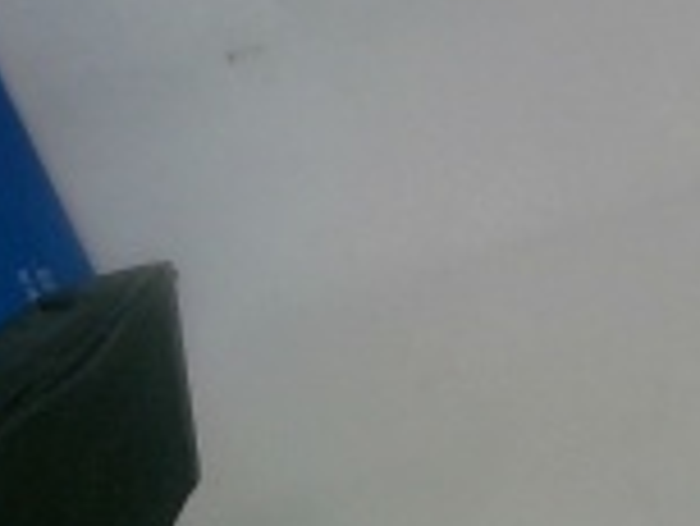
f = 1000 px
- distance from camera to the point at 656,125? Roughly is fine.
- approximately 0.27 m
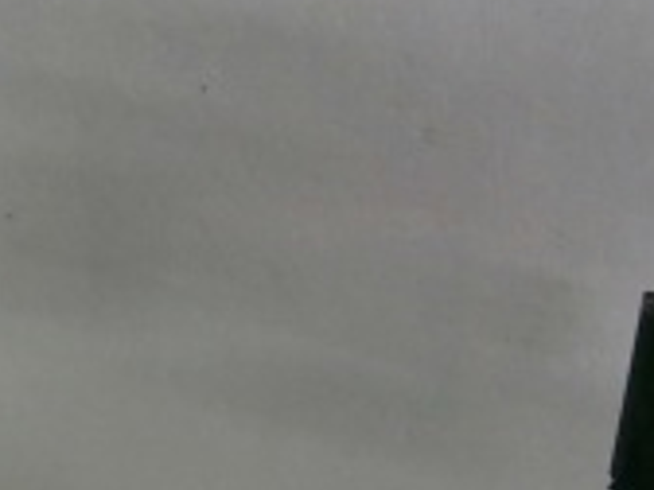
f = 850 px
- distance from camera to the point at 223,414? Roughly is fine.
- approximately 0.12 m
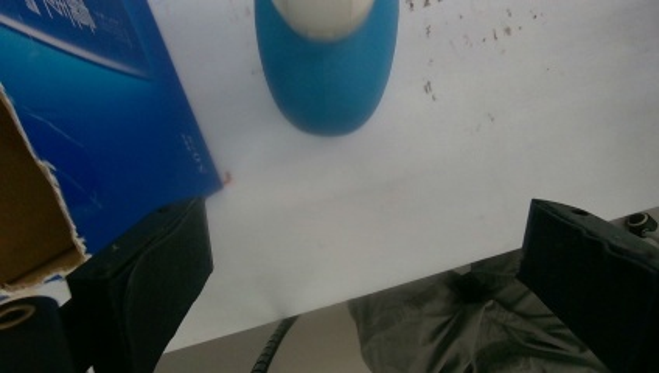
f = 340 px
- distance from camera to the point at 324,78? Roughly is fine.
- approximately 0.12 m
